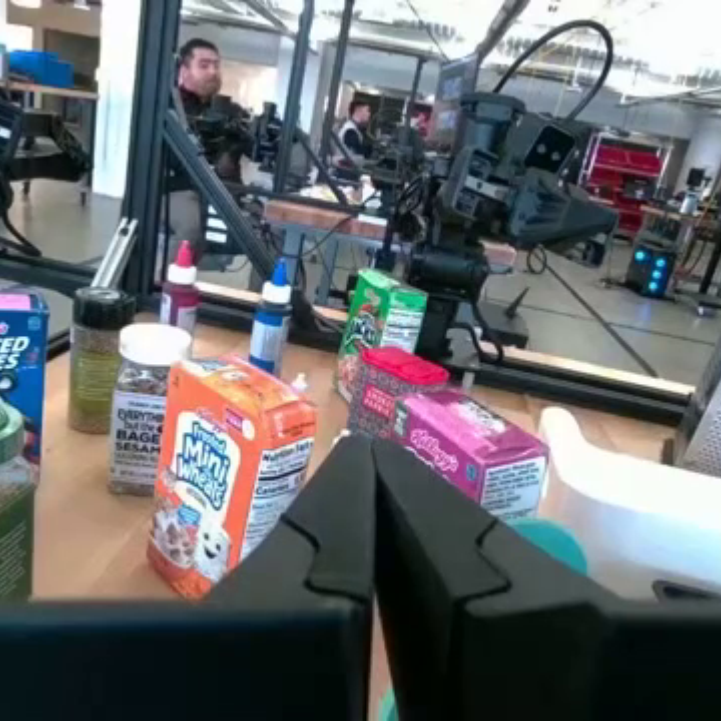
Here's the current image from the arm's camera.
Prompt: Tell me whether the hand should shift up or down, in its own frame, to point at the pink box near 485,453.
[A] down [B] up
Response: A

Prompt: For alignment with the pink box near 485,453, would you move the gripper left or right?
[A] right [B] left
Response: A

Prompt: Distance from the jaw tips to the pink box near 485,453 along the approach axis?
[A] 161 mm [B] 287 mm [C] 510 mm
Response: A

